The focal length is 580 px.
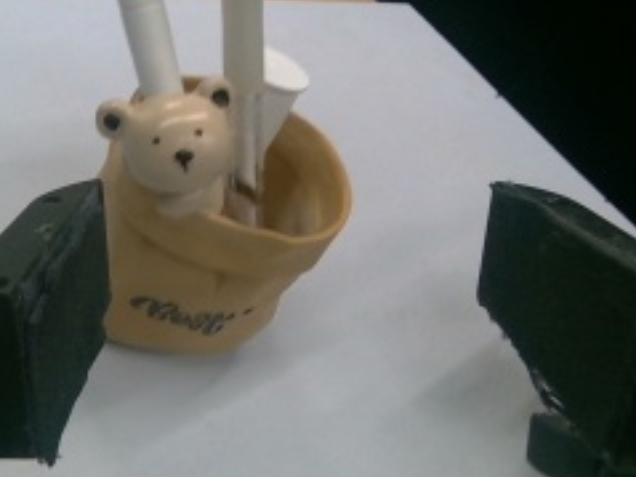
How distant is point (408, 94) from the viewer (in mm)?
438

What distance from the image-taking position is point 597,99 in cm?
81.5

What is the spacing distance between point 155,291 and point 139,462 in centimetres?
5.7

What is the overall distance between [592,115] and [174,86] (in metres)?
0.785

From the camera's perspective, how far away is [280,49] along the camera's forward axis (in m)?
0.389

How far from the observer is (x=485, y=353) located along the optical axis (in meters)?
0.304

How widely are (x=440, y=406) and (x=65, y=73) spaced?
238 mm

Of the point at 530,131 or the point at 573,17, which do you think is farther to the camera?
the point at 573,17

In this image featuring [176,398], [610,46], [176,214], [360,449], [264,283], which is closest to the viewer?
[176,214]

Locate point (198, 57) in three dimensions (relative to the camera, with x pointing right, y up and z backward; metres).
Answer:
(-0.072, 0.109, -0.336)

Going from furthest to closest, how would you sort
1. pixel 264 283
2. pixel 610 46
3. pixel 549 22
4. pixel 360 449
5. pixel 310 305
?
1. pixel 549 22
2. pixel 610 46
3. pixel 310 305
4. pixel 360 449
5. pixel 264 283

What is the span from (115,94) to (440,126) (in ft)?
0.792

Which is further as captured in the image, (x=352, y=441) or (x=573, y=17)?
(x=573, y=17)

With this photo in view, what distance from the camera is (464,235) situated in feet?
1.180

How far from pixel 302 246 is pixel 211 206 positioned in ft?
0.099

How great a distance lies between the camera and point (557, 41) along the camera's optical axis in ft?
2.761

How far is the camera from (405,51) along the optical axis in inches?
18.98

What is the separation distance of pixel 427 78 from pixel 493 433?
29.1 cm

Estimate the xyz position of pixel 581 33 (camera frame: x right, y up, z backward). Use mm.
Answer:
(349, 276, -816)

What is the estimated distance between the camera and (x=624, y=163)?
80.6 centimetres

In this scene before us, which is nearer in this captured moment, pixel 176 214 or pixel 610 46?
pixel 176 214

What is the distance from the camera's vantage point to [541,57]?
0.862 metres

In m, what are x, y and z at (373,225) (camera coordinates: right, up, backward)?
(0.029, 0.008, -0.322)
